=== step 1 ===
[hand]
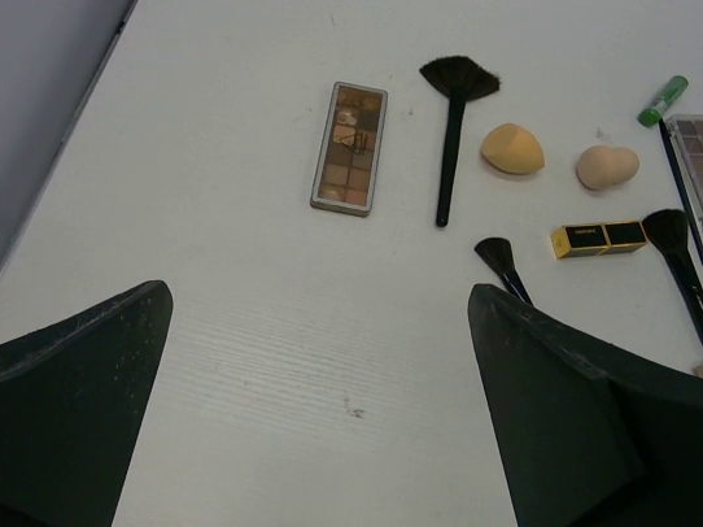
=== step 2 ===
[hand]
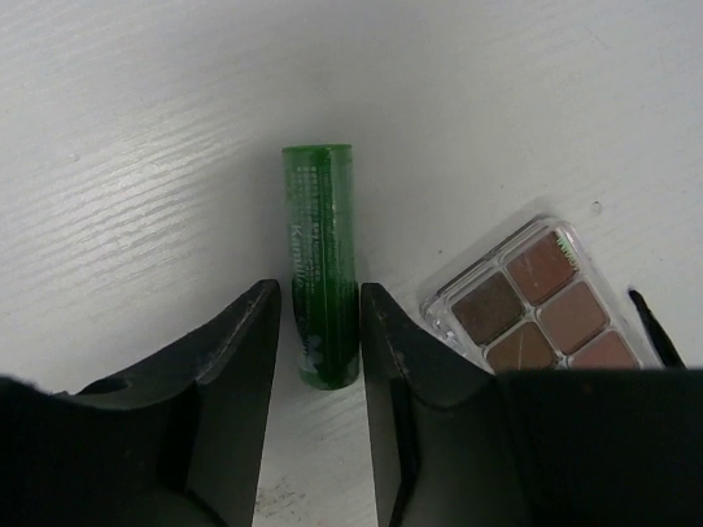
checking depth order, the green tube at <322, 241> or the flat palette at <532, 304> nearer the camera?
the green tube
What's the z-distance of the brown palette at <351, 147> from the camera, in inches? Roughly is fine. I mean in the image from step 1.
roughly 18 inches
